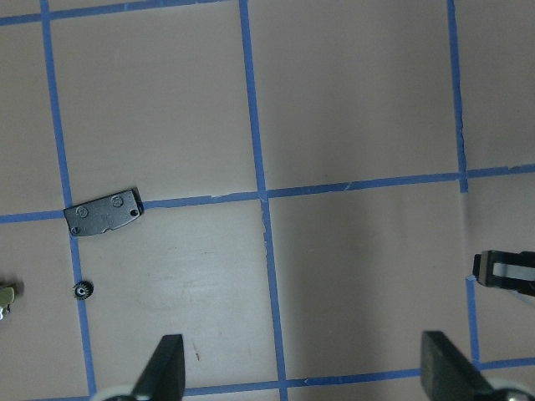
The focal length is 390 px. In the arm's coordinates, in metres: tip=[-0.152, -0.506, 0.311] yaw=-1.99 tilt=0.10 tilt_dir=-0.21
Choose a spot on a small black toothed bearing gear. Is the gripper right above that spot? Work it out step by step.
Small black toothed bearing gear: at (82, 290)
Spot straight below the gripper: (287, 244)
Offset right in the picture ≈ -0.253 m
Offset up in the picture ≈ -0.054 m
Picture right, in the arm's axes = (cos(yaw), sin(yaw)) = (cos(-1.99), sin(-1.99)) = (-0.407, -0.913)
Picture up, in the arm's axes = (-sin(yaw), cos(yaw)) = (0.913, -0.407)
Move = offset right * picture right + offset up * picture up = -0.253 * (-0.407, -0.913) + (-0.054) * (0.913, -0.407) = (0.054, 0.253) m
Goal = tip + move = (-0.152, -0.506) + (0.054, 0.253) = (-0.098, -0.253) m
Distance to move = sqrt(0.054^2 + 0.253^2) = 0.259 m
Lined up (within 0.02 m)? 0.259 >= 0.02, so no
